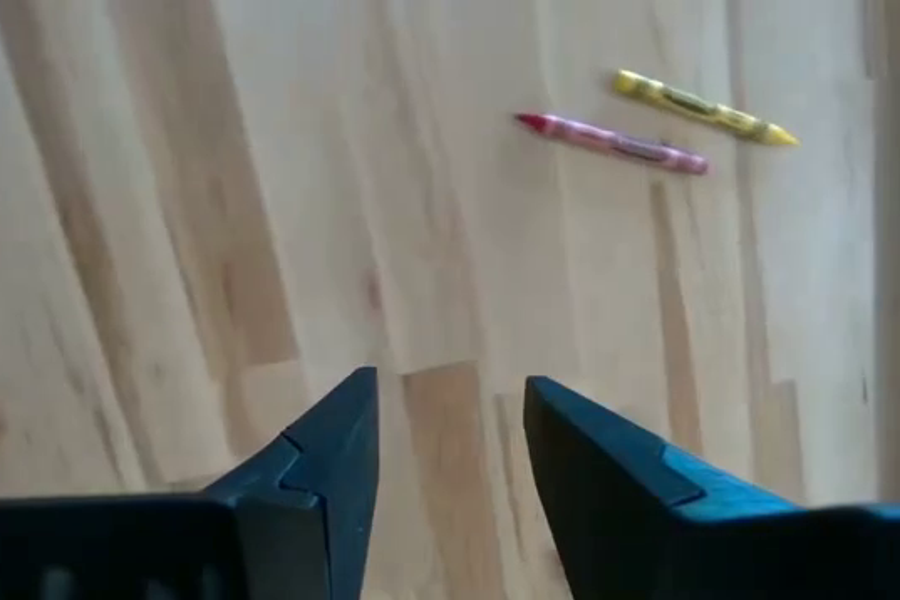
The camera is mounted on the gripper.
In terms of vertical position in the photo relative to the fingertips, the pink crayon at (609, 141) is further up.
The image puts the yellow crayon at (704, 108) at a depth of 25cm.
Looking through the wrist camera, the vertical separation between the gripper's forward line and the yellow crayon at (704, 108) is 5cm up.
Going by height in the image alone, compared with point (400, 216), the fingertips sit lower.
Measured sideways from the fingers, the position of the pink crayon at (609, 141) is 8cm to the right.
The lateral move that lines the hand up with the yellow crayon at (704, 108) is 13cm to the right.
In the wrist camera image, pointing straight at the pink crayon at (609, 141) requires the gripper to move up.
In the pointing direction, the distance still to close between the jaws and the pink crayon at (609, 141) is 17cm.
